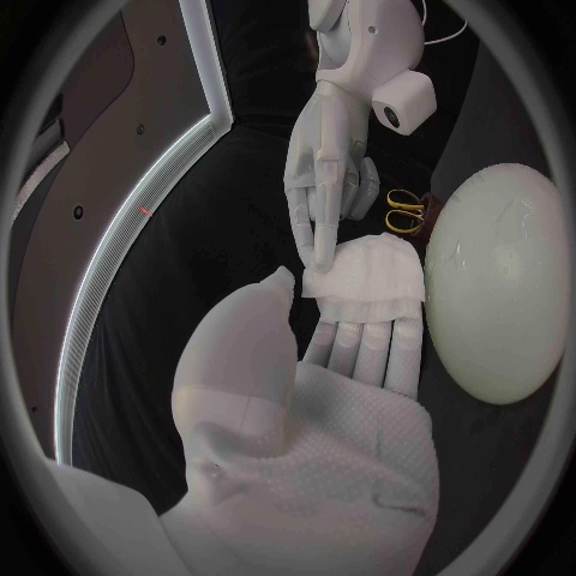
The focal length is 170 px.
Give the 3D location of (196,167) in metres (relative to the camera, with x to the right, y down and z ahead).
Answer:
(-0.728, -0.760, 1.014)

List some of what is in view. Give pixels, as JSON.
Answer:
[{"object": "folded mask", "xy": [375, 276]}, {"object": "balloon", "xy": [498, 289]}]

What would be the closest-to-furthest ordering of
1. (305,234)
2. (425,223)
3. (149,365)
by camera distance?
(305,234) < (425,223) < (149,365)

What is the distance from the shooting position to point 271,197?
0.83m

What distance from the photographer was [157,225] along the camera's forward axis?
878mm

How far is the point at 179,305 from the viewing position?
2.269 feet

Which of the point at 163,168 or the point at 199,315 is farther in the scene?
the point at 163,168

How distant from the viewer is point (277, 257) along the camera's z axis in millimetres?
717

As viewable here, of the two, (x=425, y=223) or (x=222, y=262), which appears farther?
(x=222, y=262)

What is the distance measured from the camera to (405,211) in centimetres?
28.5

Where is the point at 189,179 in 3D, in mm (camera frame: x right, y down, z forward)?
(-751, -657, 977)

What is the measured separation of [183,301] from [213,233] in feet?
1.06

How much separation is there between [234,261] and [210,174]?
0.65 meters

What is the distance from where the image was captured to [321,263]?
0.13 metres

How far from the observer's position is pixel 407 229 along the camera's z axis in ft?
0.96

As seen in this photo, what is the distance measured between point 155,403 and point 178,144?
1.36m

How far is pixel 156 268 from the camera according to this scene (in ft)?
2.54

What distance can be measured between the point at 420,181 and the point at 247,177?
1.10 m
